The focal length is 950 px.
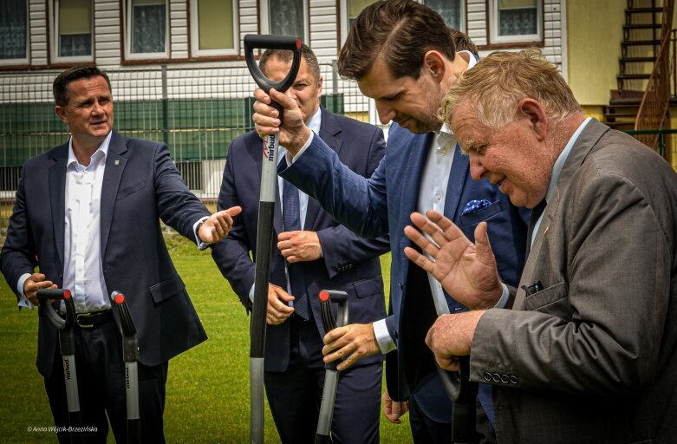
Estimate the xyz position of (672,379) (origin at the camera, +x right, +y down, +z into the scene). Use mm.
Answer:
(750, 354, 2129)

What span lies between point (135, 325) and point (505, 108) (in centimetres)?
256

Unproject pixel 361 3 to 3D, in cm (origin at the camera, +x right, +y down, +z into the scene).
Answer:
(51, -479, 2080)

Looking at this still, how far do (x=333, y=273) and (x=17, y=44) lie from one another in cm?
1881

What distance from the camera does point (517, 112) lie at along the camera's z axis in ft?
7.50

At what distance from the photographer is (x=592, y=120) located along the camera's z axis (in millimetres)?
2336

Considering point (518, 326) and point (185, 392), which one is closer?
point (518, 326)

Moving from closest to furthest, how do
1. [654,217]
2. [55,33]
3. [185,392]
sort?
[654,217] < [185,392] < [55,33]

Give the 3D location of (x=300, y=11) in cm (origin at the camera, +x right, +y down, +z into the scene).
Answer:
(-84, -465, 2095)

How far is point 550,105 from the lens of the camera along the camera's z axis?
2279 mm

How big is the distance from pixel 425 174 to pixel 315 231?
46.9 inches

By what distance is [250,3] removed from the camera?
66.8 feet

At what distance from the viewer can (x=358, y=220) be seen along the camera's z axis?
3.56 m

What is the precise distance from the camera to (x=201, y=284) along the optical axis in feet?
40.0

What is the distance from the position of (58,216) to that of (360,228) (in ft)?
5.96

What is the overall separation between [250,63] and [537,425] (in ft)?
4.27

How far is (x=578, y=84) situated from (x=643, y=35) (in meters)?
2.19

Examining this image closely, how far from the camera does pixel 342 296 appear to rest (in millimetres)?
3463

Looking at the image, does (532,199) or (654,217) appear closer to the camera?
(654,217)

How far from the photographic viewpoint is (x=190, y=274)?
13.1 m

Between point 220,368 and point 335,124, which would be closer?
point 335,124

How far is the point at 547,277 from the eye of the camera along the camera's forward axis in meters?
2.20

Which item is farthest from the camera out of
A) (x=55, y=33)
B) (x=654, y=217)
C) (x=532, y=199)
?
(x=55, y=33)
